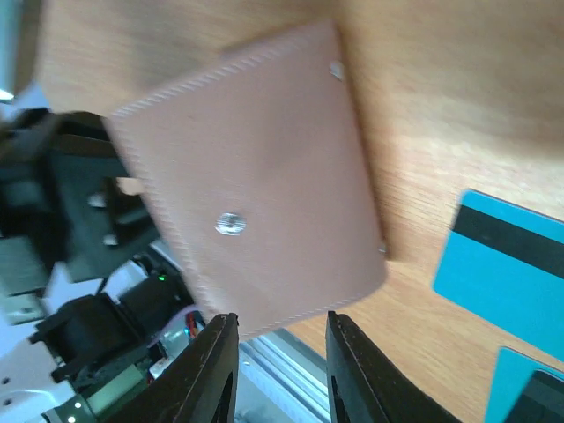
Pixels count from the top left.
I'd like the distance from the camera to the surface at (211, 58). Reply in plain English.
In camera coordinates, the surface at (211, 58) has a depth of 17.6 cm.

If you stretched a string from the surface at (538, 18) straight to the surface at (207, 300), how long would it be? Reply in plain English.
Between the surface at (538, 18) and the surface at (207, 300), the distance is 13.8 cm.

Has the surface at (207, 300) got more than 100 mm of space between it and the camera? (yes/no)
Yes

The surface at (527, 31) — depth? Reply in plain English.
The camera is separated from the surface at (527, 31) by 8.4 cm.

